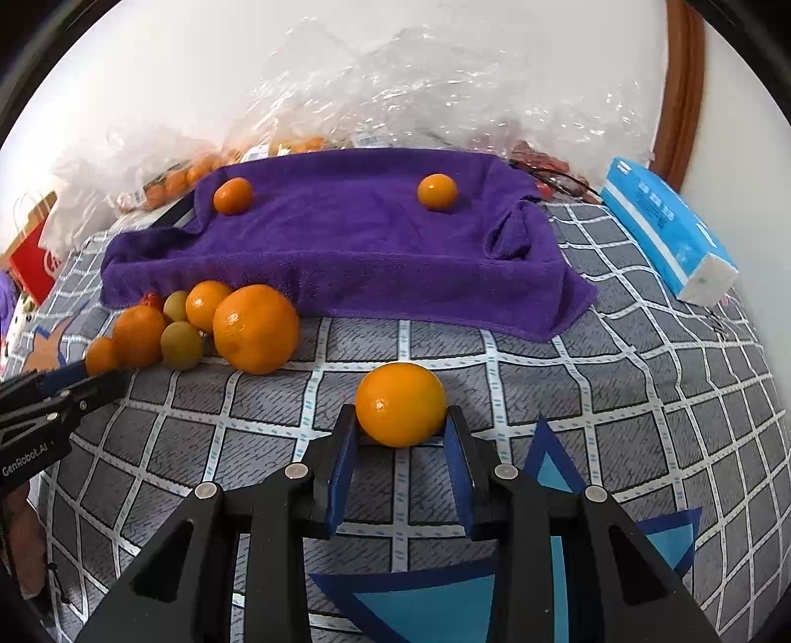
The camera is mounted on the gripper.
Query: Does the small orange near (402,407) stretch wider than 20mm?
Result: yes
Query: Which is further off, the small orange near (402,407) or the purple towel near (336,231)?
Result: The more distant is the purple towel.
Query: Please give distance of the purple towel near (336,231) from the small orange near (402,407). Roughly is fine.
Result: approx 16cm
